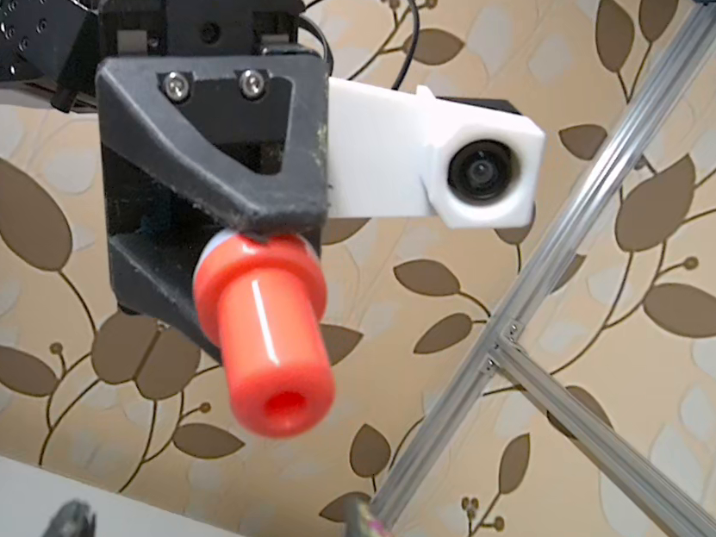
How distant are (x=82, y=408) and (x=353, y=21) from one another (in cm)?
64.9

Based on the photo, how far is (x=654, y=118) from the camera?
3.198 ft

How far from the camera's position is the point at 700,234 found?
0.87 metres

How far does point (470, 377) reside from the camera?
103.9cm

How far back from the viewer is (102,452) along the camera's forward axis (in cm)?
85.8

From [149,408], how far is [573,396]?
0.60 meters

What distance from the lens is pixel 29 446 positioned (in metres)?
0.81

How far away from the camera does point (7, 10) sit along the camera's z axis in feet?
0.80

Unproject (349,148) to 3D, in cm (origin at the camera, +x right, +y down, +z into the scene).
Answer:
(-0.4, -4.0, 20.6)

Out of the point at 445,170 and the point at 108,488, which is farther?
the point at 108,488

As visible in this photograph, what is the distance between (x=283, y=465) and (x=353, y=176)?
0.85 meters

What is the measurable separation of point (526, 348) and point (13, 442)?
800mm

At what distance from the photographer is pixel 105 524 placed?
740mm

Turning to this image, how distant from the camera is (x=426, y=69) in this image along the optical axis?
83.1 centimetres

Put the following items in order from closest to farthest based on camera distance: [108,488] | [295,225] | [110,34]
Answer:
[295,225] < [110,34] < [108,488]

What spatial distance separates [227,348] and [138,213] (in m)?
0.09

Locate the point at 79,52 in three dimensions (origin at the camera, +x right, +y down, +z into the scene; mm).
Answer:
(-128, -93, 240)

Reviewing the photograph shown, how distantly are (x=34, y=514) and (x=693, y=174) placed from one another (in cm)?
96.3

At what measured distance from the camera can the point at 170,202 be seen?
176 mm

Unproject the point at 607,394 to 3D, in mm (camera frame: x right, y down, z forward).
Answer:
(310, 148, 880)

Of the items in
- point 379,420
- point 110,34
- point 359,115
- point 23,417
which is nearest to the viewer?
point 110,34

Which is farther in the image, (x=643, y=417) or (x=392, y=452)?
(x=392, y=452)

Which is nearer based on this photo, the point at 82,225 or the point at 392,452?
the point at 82,225
